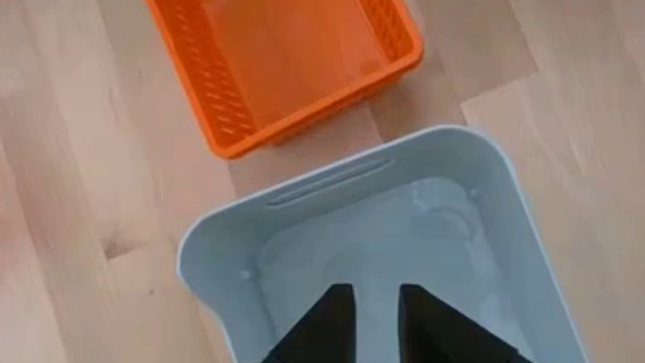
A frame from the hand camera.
**Question:** In the actual world, the spot at pixel (426, 319) is how far from the spot at pixel (603, 151) (inches)? Roughly is fine.
**Answer:** 9

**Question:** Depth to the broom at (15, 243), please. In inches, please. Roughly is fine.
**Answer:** Can't see any broom.

